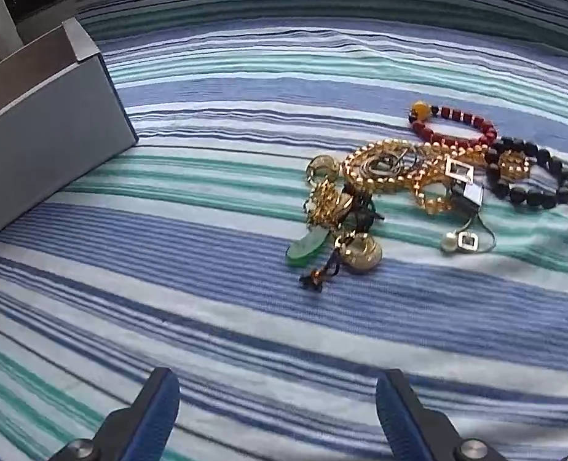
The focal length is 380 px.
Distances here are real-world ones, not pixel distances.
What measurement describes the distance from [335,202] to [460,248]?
8.0 centimetres

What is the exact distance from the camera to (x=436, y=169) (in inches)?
9.41

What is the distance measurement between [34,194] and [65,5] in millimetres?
592

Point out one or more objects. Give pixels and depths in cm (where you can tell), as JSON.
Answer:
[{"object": "black bead bracelet", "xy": [536, 178]}, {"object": "green pendant", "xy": [305, 248], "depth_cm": 21.6}, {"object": "red bead bracelet", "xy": [450, 123]}, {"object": "small square silver charm", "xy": [466, 241], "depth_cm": 20.8}, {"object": "striped bed", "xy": [343, 339], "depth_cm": 18.0}]

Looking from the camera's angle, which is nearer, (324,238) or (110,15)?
(324,238)

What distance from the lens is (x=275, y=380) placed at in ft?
0.563

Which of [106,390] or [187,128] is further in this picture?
[187,128]

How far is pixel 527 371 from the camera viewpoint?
151 mm

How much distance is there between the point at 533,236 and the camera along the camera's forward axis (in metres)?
0.197

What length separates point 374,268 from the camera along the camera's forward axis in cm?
20.6

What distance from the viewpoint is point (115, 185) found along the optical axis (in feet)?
0.952

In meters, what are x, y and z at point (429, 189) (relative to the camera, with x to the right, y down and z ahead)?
(0.096, -0.029, 0.237)

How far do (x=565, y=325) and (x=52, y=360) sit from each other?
0.997ft

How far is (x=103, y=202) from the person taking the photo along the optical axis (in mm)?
278

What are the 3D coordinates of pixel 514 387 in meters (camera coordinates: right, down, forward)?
(0.114, 0.073, 0.148)

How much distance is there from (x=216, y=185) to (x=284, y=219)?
0.062 meters

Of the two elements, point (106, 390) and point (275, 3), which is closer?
point (106, 390)

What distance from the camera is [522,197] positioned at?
8.62 inches
